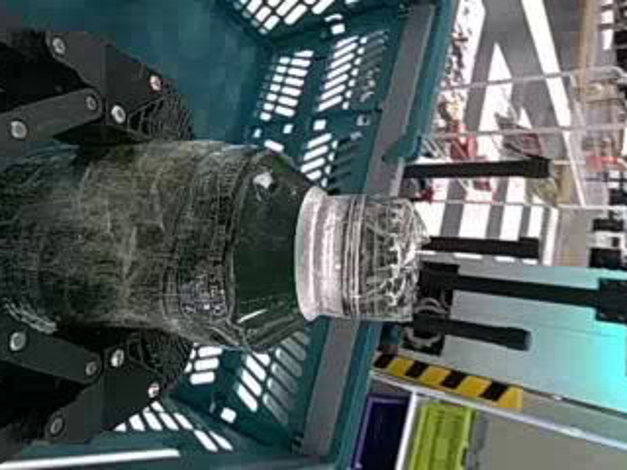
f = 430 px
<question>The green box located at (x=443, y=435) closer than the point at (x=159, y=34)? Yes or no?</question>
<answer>no</answer>
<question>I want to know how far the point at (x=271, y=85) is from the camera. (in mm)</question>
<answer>approximately 515 millimeters</answer>
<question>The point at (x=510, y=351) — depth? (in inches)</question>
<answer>approximately 71.0 inches</answer>
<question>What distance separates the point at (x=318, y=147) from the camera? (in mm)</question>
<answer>approximately 428 millimeters</answer>
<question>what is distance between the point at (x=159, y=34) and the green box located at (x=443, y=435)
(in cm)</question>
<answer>approximately 162.0 centimeters</answer>
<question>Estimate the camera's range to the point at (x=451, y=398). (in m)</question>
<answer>approximately 1.587 meters</answer>
